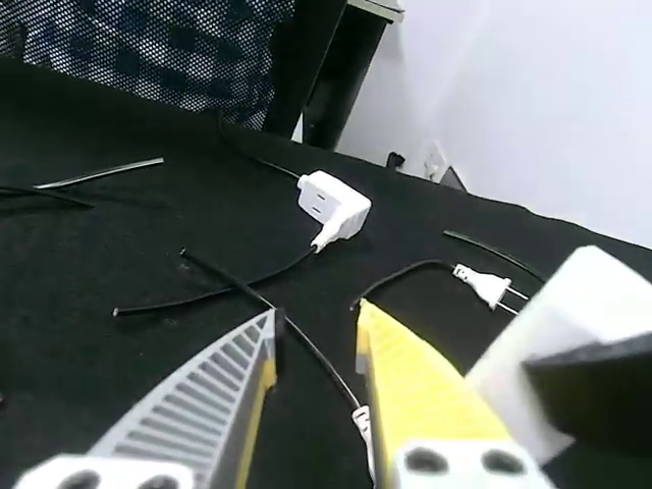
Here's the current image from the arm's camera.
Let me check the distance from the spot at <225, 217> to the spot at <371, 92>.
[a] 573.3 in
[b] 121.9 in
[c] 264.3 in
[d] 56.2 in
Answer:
d
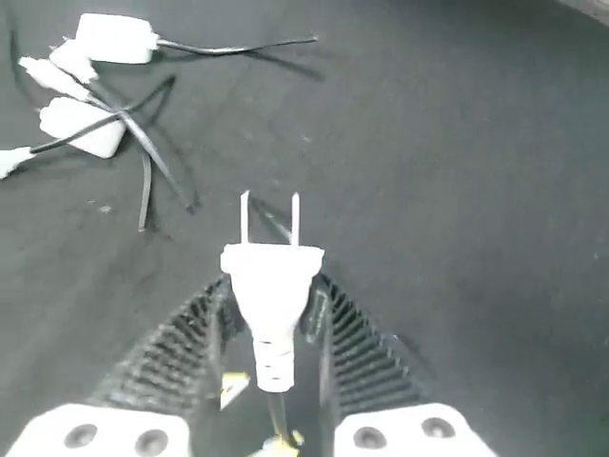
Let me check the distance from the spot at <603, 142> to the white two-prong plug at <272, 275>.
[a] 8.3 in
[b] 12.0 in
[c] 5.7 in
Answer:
b
